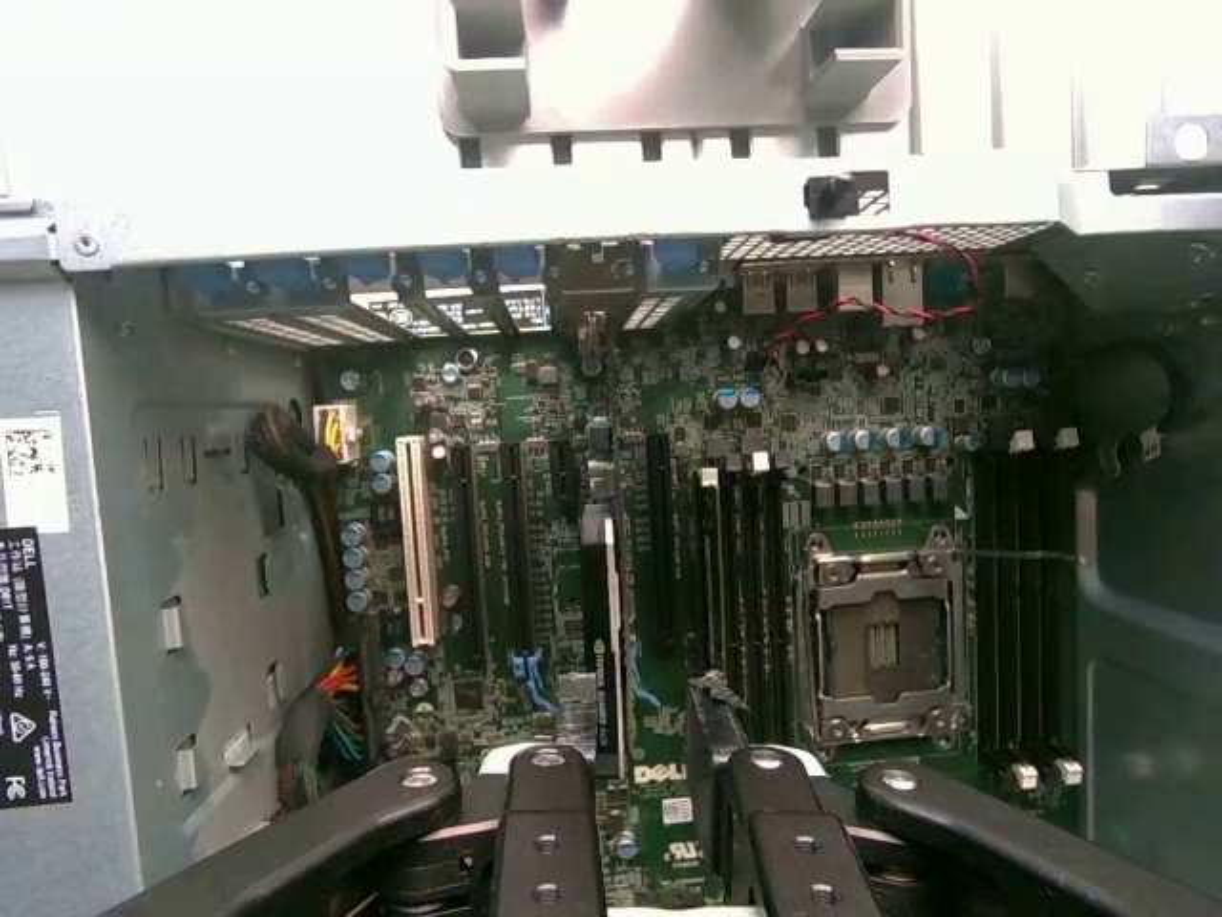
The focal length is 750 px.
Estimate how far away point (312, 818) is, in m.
0.09
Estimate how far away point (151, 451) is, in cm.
19.3
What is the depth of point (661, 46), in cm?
32.5
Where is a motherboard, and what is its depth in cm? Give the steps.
Location: (545, 533)
Endpoints: (378, 641), (1017, 552)
Size in the image = √((1017 − 378)² + (641 − 552)²) = 645 px
Physical size ≈ 28.2 cm
Distance = focal length × physical size ÷ size in the image = 750 × 28.2 ÷ 645 = 32.8 cm
